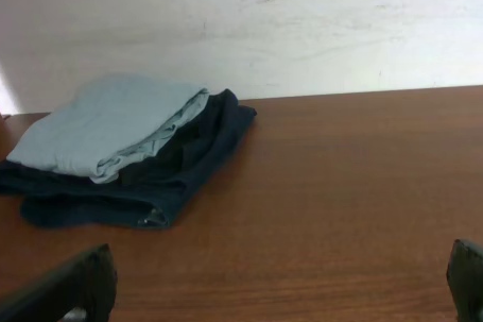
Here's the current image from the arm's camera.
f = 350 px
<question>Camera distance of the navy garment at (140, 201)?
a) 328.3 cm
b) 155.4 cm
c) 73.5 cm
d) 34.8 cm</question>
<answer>d</answer>
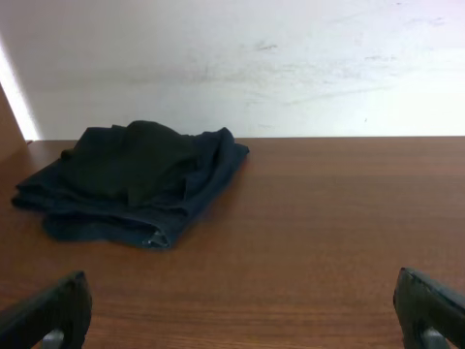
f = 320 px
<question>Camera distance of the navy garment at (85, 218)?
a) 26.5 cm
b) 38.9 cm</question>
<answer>b</answer>
